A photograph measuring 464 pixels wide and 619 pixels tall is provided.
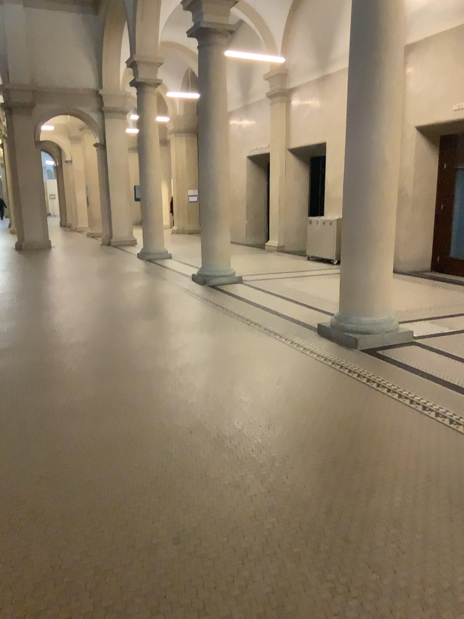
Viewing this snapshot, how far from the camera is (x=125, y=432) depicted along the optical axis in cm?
337

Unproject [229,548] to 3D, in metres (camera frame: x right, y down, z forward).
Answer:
(-0.01, 1.08, 2.26)

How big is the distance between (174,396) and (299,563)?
200 cm

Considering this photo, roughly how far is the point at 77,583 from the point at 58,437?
4.40 feet

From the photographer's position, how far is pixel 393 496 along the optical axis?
2639 millimetres

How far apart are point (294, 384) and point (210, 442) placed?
3.89ft

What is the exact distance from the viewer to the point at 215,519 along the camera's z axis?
2457 millimetres

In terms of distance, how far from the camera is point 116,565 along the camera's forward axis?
2.16m

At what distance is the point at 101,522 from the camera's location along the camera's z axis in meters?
2.44

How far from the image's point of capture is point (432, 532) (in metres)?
2.37

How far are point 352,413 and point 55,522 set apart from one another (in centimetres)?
208

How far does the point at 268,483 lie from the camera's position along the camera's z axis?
2.76m

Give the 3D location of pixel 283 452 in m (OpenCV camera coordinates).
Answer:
(0.31, 0.90, 3.10)

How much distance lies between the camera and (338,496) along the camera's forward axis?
2.64 metres

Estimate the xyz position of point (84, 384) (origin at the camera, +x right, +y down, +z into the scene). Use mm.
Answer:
(-1206, 673, 4223)

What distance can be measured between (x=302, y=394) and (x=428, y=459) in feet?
3.89

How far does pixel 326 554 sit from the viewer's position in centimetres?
222
